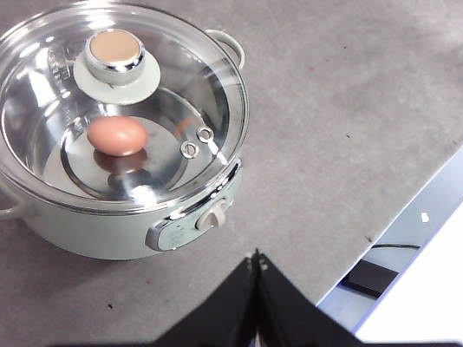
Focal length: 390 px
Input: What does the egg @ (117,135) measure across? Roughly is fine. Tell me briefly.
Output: Best guess: 4 centimeters.
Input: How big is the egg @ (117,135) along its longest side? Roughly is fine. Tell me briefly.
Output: around 5 centimeters
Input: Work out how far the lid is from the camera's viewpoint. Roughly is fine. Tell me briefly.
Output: About 32 centimeters.
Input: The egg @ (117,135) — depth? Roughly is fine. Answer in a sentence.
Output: It's roughly 35 centimeters from the lens.
